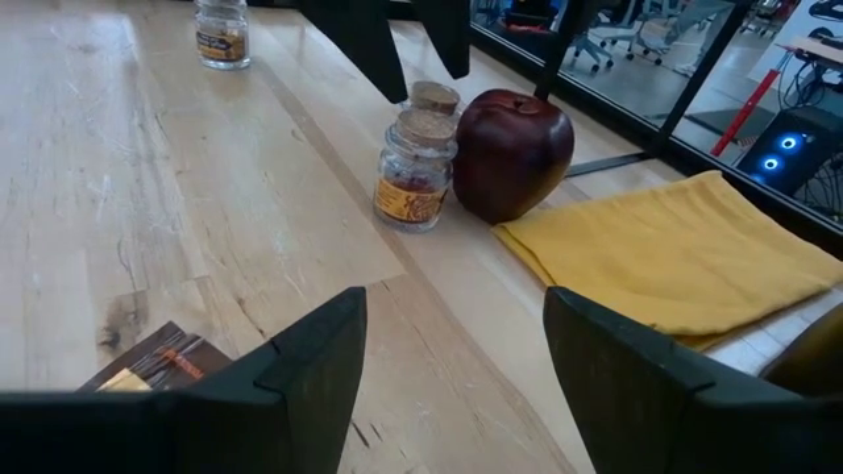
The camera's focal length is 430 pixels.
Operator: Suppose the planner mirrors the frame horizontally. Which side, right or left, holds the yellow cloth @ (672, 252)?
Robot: left
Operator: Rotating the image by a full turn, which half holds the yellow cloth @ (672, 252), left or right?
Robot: right
